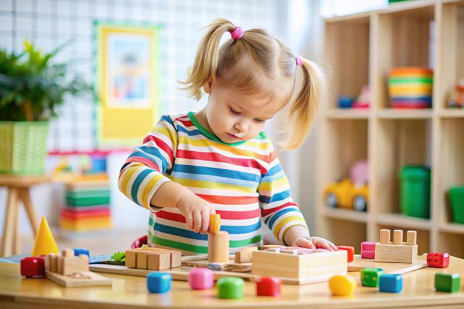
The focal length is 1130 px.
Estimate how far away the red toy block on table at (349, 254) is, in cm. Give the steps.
Opposite edges: (339, 245), (351, 261)
True size ≈ 3.4 cm
Size in pixels = √((351 - 339)² + (261 - 245)²) = 20 px
Depth = focal length · true size / size in pixels = 1130 · 3.4 / 20 = 192.1 cm
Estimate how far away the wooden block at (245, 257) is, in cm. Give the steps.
Opposite edges: (234, 256), (252, 256)
True size ≈ 2.8 cm
Size in pixels = 252 - 234 = 18 px
Depth = focal length · true size / size in pixels = 1130 · 2.8 / 18 = 175.8 cm
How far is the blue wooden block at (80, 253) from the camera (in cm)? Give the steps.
Opposite edges: (73, 250), (90, 254)
True size ≈ 2.8 cm
Size in pixels = √((90 - 73)² + (254 - 250)²) = 17 px
Depth = focal length · true size / size in pixels = 1130 · 2.8 / 17 = 186.1 cm
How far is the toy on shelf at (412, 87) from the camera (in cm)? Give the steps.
Opposite edges: (387, 87), (432, 87)
True size ≈ 13.6 cm
Size in pixels = 432 - 387 = 45 px
Depth = focal length · true size / size in pixels = 1130 · 13.6 / 45 = 341.5 cm
